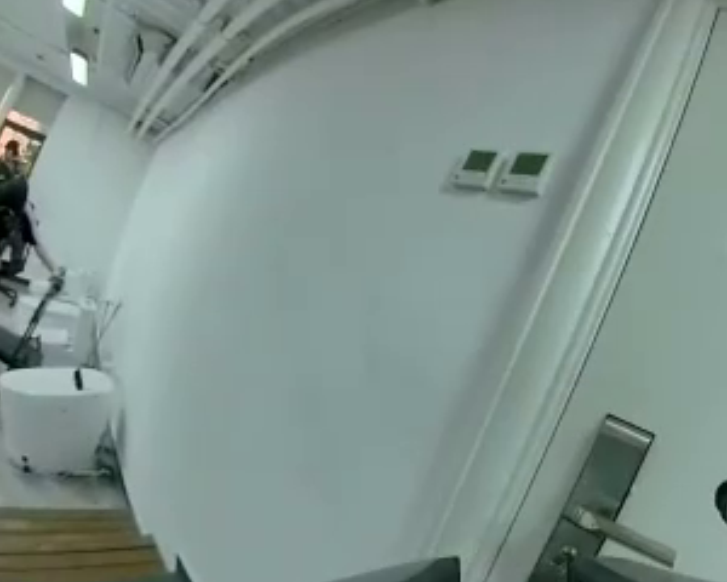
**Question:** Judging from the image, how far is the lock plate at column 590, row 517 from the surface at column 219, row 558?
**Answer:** About 111.5 cm.

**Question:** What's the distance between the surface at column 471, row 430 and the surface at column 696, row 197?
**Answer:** About 49.1 cm.

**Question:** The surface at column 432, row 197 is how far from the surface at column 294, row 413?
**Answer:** About 56.4 cm.

